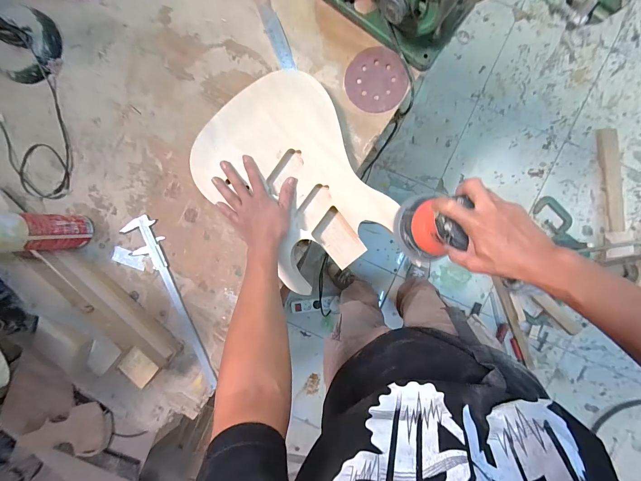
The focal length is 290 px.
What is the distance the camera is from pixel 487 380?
34.0 centimetres

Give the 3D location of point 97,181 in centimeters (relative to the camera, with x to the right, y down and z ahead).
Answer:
(-46.9, -12.4, 61.2)

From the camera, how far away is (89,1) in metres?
0.584

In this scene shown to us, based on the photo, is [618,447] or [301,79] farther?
[618,447]

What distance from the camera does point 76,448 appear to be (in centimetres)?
98.6

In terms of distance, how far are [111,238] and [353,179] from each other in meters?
0.518

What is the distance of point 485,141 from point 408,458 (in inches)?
50.57

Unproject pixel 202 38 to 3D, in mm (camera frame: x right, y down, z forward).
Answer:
(-235, -401, 578)

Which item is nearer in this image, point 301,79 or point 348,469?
point 348,469

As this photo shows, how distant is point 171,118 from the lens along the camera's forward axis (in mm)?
589

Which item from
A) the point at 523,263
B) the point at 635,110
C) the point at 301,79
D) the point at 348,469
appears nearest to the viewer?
the point at 348,469

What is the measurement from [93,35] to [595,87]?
1.654 metres

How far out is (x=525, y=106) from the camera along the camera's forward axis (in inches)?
46.53

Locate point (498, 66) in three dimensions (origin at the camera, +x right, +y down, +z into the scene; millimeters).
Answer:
(722, -706, 1184)

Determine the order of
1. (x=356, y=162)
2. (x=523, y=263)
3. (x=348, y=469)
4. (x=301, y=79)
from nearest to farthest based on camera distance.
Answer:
(x=348, y=469) < (x=523, y=263) < (x=301, y=79) < (x=356, y=162)

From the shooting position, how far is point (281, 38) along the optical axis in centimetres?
56.6

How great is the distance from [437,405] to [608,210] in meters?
1.392

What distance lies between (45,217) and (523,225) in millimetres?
759

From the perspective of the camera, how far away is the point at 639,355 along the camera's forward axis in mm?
288

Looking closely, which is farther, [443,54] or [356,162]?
[443,54]

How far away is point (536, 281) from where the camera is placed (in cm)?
34.2

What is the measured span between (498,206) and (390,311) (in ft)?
3.170

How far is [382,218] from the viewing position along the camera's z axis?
535 millimetres
